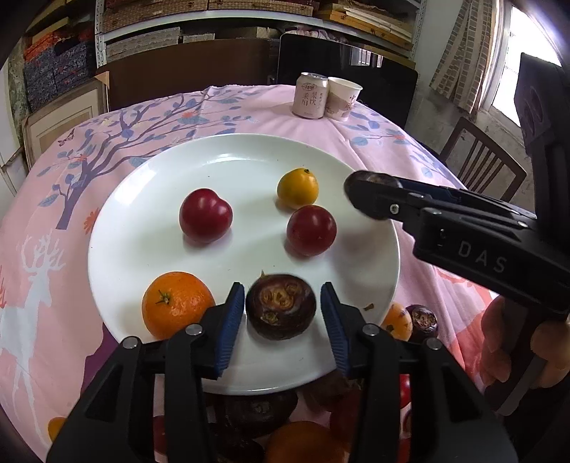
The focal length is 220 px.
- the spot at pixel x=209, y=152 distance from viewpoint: 0.232 m.
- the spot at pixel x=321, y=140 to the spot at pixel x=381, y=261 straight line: 0.240 m.
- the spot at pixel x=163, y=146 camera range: 0.279 m.
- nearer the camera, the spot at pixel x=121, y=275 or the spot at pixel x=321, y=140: The spot at pixel x=121, y=275.
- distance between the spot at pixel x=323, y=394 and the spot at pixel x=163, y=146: 0.352 m.
